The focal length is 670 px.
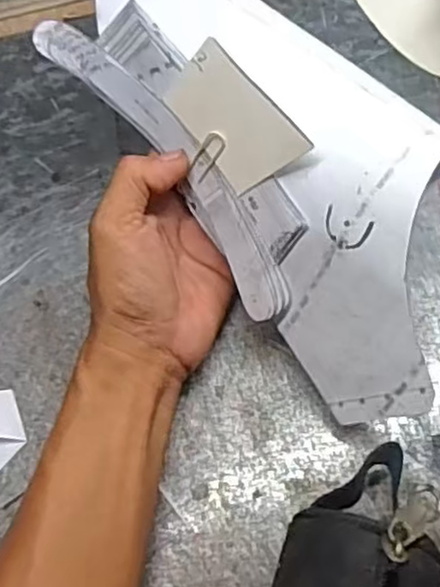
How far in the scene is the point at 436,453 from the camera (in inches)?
13.39

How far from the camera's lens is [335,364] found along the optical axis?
0.330m

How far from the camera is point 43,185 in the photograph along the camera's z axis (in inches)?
17.04

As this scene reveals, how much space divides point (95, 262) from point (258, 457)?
0.128 meters

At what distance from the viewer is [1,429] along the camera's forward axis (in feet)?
1.170

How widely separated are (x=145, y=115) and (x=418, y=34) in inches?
9.77

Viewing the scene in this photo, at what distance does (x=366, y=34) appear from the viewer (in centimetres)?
48.2

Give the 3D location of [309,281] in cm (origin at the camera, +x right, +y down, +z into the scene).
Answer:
(4.4, -0.6, 32.4)

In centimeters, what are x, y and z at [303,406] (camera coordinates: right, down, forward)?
(4.5, 5.8, 35.6)

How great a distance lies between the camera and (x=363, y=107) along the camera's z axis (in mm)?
299

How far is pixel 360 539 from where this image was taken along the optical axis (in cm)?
26.5

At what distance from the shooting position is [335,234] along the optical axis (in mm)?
306

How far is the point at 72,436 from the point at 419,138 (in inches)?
7.99

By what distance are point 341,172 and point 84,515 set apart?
0.185m

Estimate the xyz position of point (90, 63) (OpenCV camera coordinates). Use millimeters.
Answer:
(-68, -122, 348)

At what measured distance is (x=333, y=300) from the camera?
320 mm
